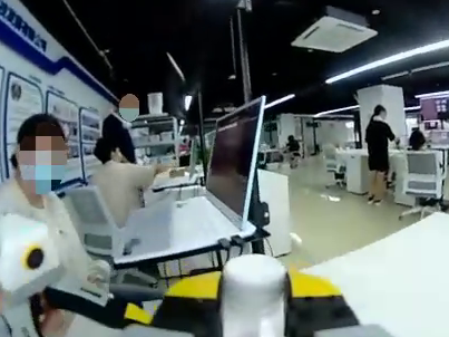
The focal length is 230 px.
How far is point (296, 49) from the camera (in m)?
3.60
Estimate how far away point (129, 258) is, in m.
0.34
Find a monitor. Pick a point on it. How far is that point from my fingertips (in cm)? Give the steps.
Where the fingertips would meet: at (272, 266), depth ≈ 12.8 cm
Monitor: at (236, 140), depth ≈ 50.2 cm
Forward = object depth - fingertip depth = 50.2 - 12.8 = 37.4 cm
Right of the fingertips ≈ -4.7 cm
Down from the fingertips ≈ -12.1 cm
Straight-line distance = √(forward² + right² + down²) = √(37.4² + (-4.7)² + (-12.1)²) = 39.6 cm
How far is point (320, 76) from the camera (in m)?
4.75
